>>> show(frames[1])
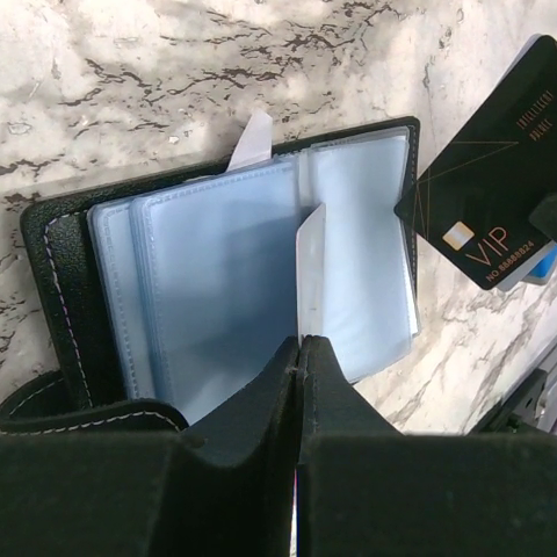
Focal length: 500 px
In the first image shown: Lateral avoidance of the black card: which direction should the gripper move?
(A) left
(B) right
A
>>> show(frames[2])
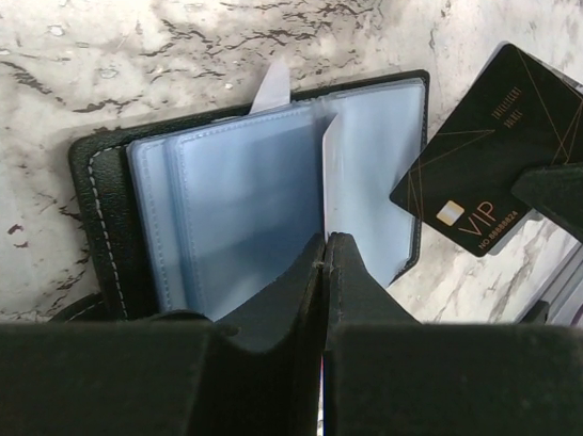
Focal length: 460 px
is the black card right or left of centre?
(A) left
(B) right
B
